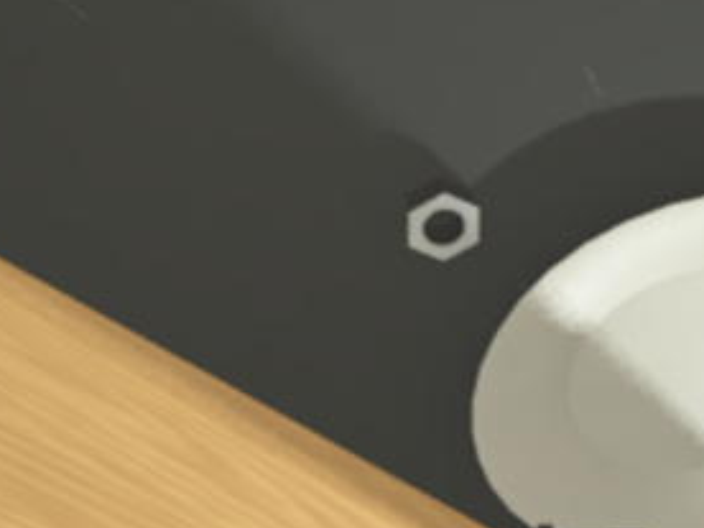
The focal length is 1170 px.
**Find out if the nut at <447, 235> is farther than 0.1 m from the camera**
yes

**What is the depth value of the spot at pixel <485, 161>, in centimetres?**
roughly 33.1 cm

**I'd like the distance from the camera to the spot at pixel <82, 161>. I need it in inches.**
roughly 12.6 in

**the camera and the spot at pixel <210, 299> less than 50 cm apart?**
yes

